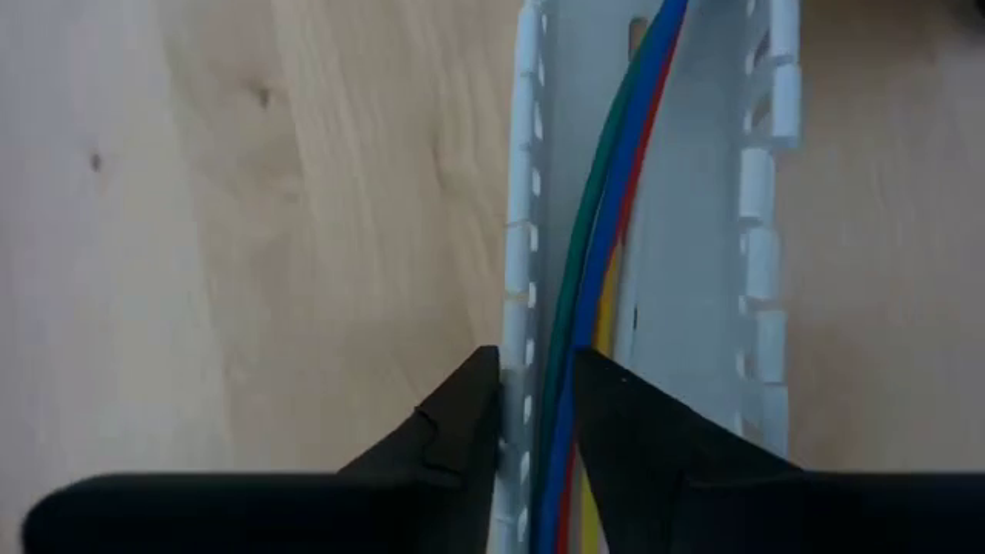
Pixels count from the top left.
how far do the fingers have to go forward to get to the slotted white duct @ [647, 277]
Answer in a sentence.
The forward offset of the slotted white duct @ [647, 277] from the gripper's fingertips along the gripper's axis is 1.7 centimetres.
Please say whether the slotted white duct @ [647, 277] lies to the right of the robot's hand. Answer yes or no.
Yes.
